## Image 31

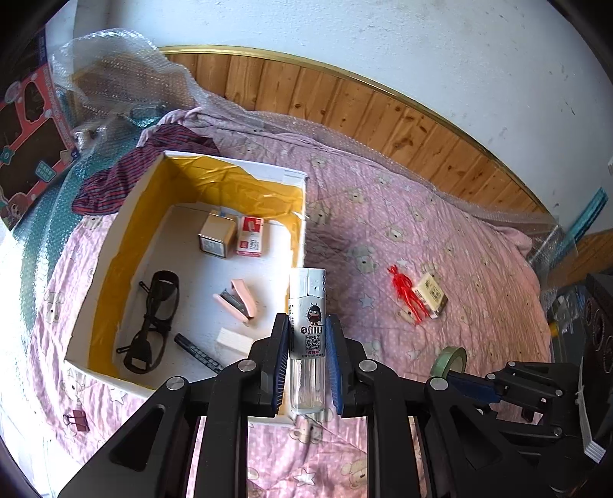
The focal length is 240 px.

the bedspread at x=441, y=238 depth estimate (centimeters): 54.0
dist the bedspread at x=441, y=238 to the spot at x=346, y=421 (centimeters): 49.0
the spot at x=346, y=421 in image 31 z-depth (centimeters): 26.4
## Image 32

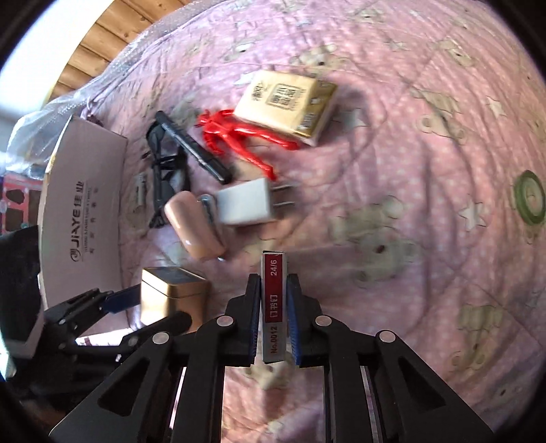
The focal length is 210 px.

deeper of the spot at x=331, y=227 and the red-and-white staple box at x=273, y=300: spot at x=331, y=227
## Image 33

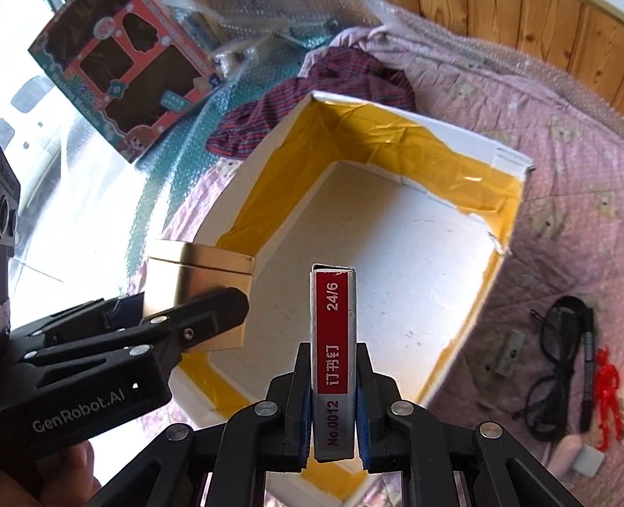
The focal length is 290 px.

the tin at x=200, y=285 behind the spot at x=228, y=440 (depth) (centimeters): 6.4
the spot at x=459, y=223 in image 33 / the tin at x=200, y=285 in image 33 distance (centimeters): 27.2
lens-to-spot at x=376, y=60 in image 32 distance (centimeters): 13.8
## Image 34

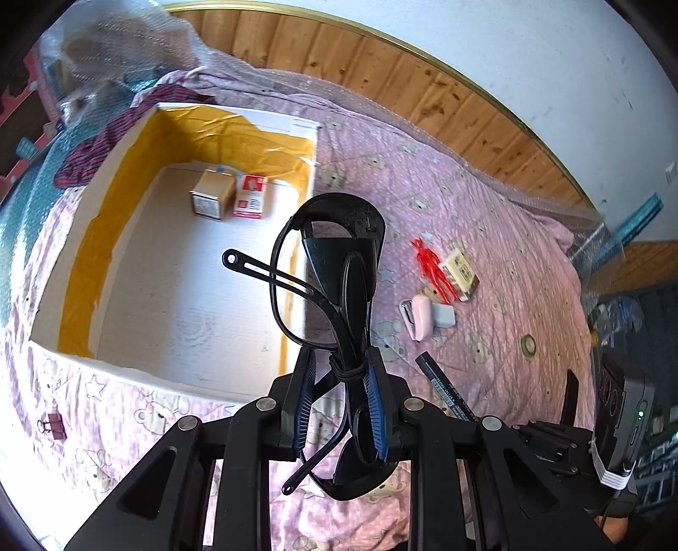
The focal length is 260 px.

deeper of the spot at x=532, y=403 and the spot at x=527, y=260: spot at x=527, y=260
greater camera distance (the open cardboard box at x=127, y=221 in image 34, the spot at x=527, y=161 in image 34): spot at x=527, y=161 in image 34
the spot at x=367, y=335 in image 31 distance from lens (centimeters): 34.3
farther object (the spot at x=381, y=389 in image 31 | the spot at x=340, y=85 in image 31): spot at x=340, y=85 in image 31
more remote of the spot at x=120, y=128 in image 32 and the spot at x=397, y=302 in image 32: spot at x=120, y=128 in image 32
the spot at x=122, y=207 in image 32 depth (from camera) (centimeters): 25.3
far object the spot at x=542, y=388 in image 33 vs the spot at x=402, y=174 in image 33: spot at x=402, y=174 in image 33
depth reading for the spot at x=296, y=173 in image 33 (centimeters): 31.9
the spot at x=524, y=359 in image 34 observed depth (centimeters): 40.8
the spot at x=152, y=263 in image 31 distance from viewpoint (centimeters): 30.4
